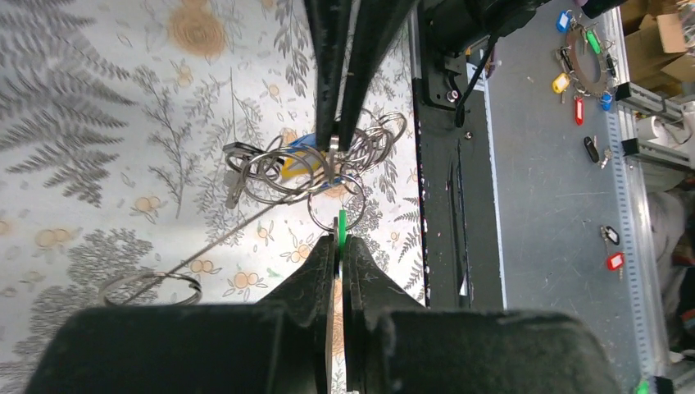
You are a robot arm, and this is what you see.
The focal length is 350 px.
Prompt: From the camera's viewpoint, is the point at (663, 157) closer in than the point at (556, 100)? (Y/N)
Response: N

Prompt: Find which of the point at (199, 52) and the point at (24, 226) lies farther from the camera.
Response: the point at (199, 52)

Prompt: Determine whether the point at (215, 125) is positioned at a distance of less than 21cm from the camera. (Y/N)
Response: N

